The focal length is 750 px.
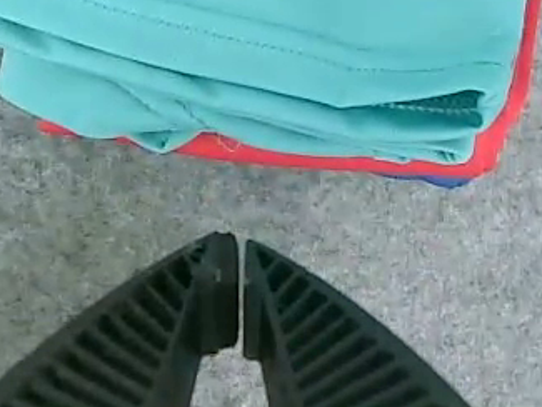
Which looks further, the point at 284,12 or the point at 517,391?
the point at 517,391

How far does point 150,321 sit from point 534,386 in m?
0.25

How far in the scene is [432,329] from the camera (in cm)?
30.4

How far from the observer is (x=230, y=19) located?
0.19 metres

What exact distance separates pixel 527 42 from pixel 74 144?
0.504 feet

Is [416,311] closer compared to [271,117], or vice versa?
[271,117]

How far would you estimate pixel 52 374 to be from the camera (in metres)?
0.10

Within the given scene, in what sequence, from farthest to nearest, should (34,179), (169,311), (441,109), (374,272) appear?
(374,272)
(34,179)
(441,109)
(169,311)

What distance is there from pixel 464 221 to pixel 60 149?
154 millimetres

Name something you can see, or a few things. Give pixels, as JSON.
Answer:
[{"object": "red shirt", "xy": [519, 94]}]

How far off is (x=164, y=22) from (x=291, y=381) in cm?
11.7

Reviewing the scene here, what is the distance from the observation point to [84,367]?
10.1cm

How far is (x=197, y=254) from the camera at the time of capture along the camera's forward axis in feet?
0.43

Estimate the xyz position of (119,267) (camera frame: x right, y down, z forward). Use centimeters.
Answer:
(-5.5, 2.3, 27.7)

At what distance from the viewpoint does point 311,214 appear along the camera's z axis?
11.16 inches

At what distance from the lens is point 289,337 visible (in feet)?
0.36

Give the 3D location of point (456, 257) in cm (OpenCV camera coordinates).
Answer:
(7.3, 2.1, 29.7)

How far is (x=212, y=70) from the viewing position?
19.2 centimetres
